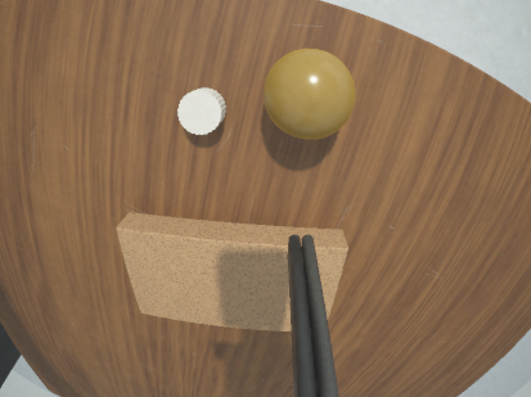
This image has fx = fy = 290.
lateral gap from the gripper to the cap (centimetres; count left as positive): 5
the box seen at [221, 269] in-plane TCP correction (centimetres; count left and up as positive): [4, -5]
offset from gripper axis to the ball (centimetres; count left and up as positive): [0, 6]
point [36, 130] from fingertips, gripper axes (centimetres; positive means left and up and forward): [18, 4, 7]
